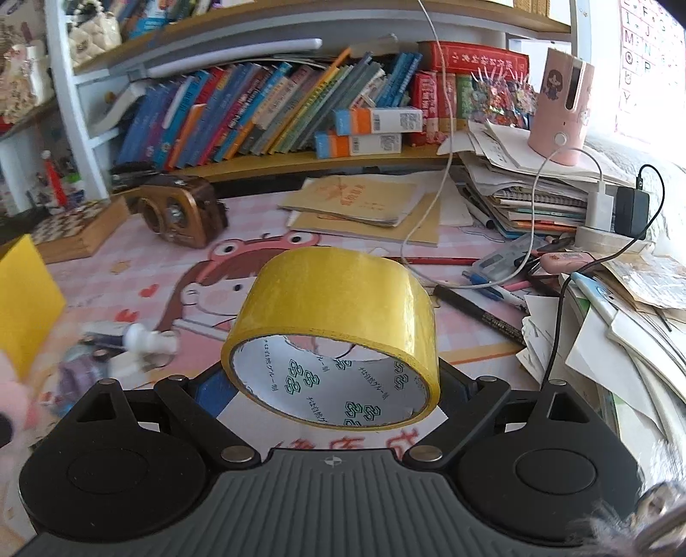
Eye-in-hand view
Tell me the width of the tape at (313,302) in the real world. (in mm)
Roughly 67 millimeters.

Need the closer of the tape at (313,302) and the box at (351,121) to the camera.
The tape.

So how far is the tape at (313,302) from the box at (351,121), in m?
It comes to 0.462 meters.

